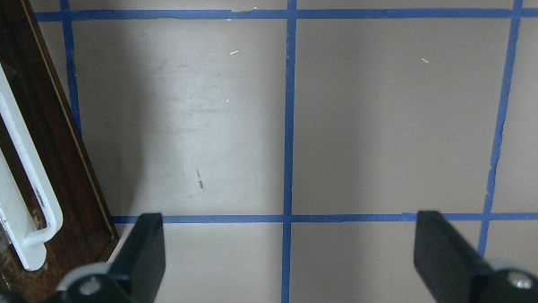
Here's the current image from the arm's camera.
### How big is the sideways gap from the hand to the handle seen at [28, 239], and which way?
19.1 cm left

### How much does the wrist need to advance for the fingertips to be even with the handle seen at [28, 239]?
14.2 cm

